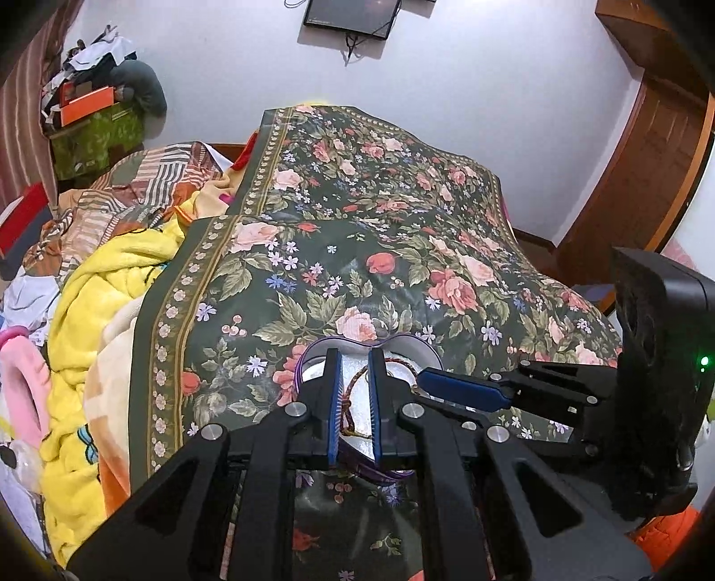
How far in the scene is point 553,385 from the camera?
12.0cm

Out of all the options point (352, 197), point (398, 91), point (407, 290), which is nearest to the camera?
point (407, 290)

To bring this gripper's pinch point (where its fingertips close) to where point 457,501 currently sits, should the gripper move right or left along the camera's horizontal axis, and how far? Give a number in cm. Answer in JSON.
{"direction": "right", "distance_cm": 2.1}

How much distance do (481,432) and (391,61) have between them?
1507mm

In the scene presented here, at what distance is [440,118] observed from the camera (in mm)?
1263

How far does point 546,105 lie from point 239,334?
197.4 centimetres

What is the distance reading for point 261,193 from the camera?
0.422m

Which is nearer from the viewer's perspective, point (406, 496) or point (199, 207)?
point (406, 496)

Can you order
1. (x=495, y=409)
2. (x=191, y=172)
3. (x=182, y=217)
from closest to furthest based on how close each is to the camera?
(x=495, y=409), (x=182, y=217), (x=191, y=172)

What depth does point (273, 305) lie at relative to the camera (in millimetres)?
213

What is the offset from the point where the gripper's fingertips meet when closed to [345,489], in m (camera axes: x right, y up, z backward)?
(-0.008, -0.087, -0.003)

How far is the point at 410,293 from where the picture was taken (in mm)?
249

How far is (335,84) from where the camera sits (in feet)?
3.598

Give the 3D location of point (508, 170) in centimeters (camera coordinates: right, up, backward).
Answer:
(99.8, 78.1, -151.8)

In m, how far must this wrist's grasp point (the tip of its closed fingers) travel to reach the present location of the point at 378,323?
0.105

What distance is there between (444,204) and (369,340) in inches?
20.23

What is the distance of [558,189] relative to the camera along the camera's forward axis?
5.255ft

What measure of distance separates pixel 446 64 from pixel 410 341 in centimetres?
151.2

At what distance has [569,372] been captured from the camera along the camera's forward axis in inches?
5.18

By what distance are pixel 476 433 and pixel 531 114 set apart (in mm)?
1892

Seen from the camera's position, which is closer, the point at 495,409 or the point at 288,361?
the point at 495,409

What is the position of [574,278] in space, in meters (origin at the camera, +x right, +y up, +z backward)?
(1.722, 0.079, -1.702)

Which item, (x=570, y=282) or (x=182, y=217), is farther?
(x=570, y=282)

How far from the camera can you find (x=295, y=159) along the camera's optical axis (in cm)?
47.5

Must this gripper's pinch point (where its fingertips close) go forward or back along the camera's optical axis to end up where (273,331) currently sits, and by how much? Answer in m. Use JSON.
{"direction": "forward", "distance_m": 0.068}

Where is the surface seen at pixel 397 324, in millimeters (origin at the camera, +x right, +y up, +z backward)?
(34, -31, -235)

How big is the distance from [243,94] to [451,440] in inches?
61.07
